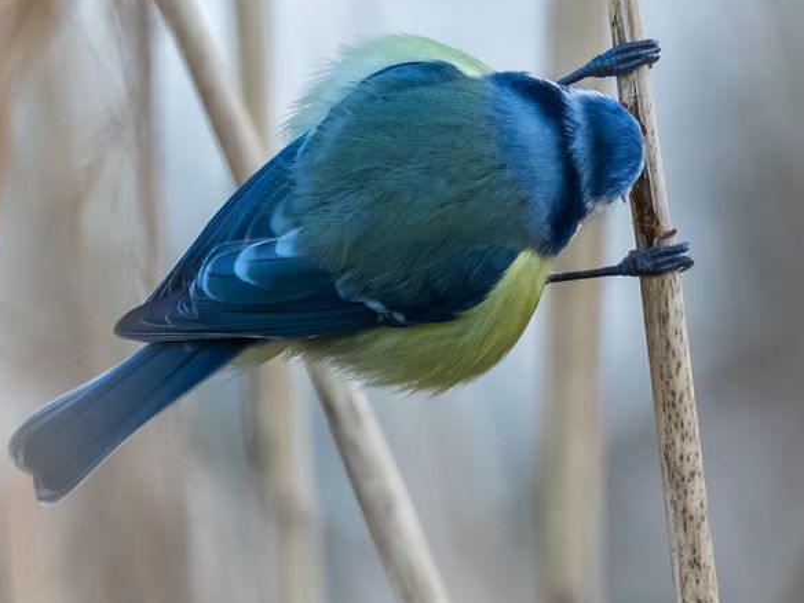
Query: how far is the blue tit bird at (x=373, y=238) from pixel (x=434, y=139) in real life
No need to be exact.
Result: About 17 mm
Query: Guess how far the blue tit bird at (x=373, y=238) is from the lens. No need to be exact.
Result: About 274 mm
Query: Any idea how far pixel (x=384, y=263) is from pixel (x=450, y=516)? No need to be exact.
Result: About 91 mm
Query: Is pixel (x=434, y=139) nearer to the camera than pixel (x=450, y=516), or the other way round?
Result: Pixel (x=434, y=139)
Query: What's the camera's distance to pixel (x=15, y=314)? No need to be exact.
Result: About 317 mm
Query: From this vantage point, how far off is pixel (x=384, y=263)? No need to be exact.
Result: About 274 mm
